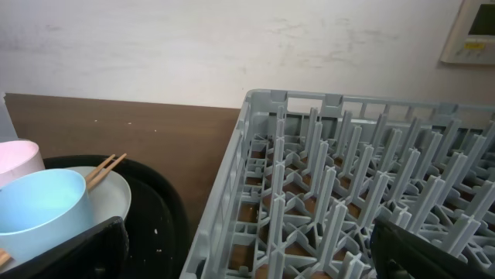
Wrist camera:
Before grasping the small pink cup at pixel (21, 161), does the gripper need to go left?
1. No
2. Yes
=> 2
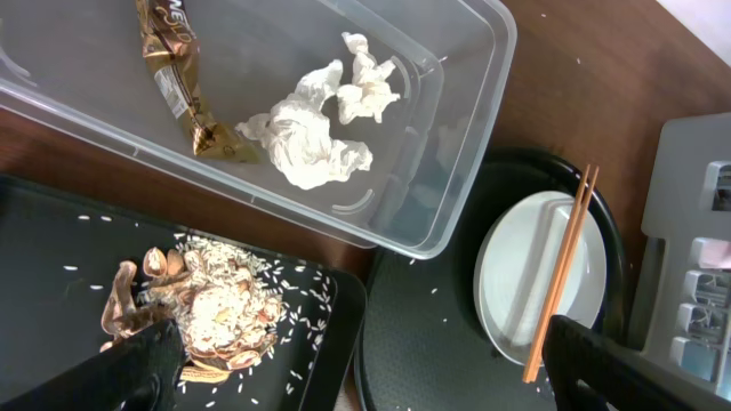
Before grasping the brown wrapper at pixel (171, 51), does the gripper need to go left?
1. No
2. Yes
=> 2
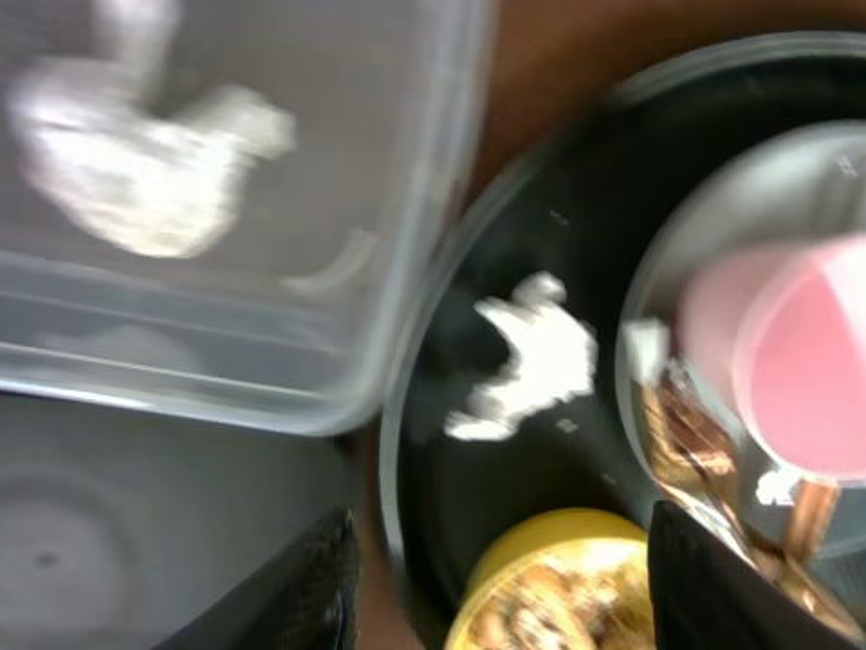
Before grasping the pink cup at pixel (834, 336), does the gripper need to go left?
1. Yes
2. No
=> 2
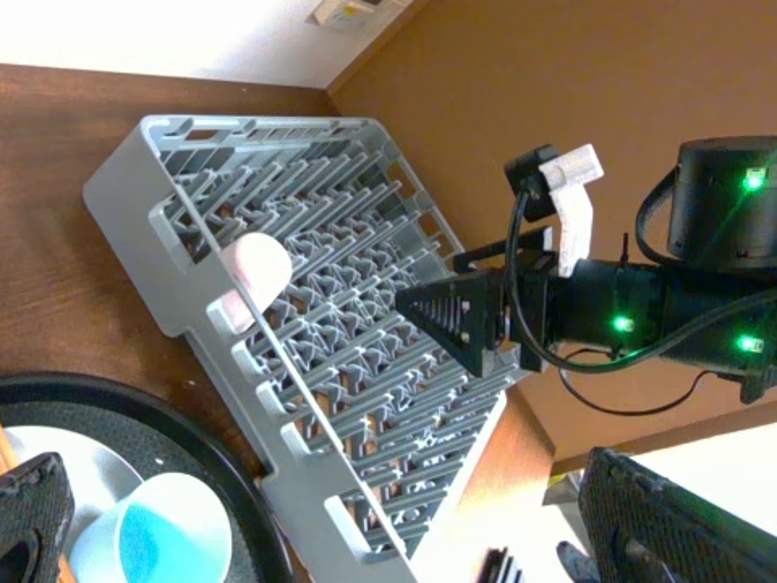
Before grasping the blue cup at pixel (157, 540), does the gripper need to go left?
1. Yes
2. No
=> 1
